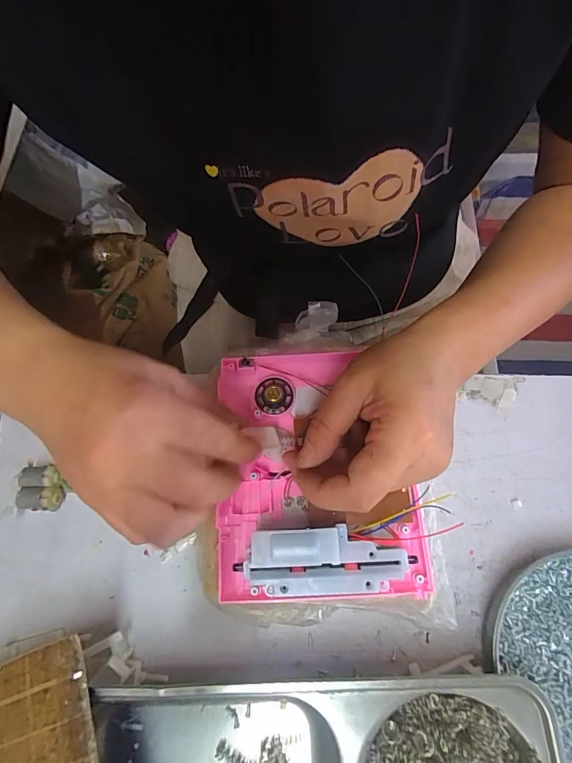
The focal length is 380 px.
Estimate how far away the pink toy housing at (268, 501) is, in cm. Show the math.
Endpoints: (324, 351), (324, 599)
Physical size ≈ 16.5 cm
Apparent size = 599 - 351 = 248 px
Distance from the camera = focal length × physical size / apparent size = 380 × 16.5 / 248 = 25.3 cm
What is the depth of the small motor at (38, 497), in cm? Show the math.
Endpoints: (15, 498), (65, 499)
Physical size ≈ 3.8 cm
Apparent size = √((65 - 15)² + (499 - 498)²) = 50 px
Distance from the camera = focal length × physical size / apparent size = 380 × 3.8 / 50 = 28.9 cm
